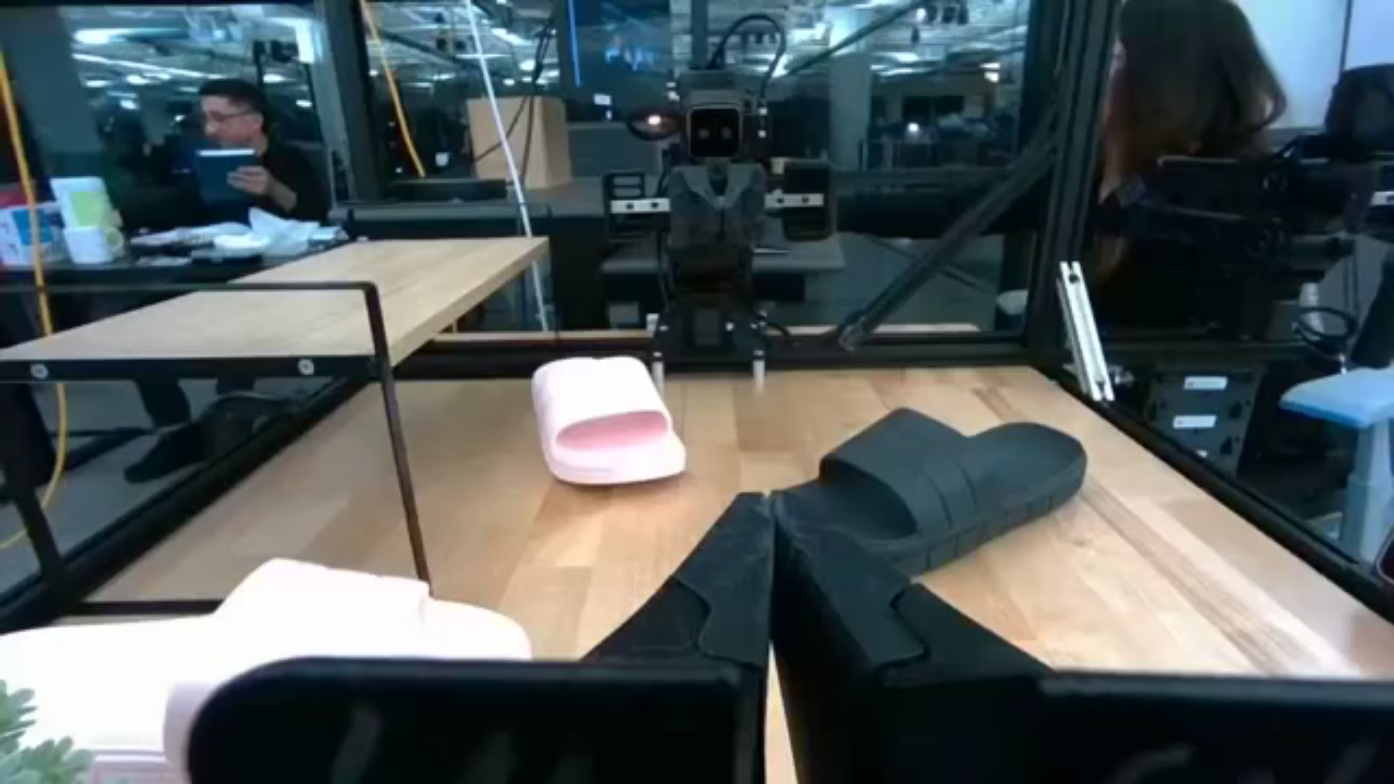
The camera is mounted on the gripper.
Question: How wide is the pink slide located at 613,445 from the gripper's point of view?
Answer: 9.5 centimeters

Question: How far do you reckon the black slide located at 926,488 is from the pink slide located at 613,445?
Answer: 23.2 centimeters

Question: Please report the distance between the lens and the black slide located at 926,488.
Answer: 40.4 centimeters

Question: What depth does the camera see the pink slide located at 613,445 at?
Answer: 52.8 centimeters

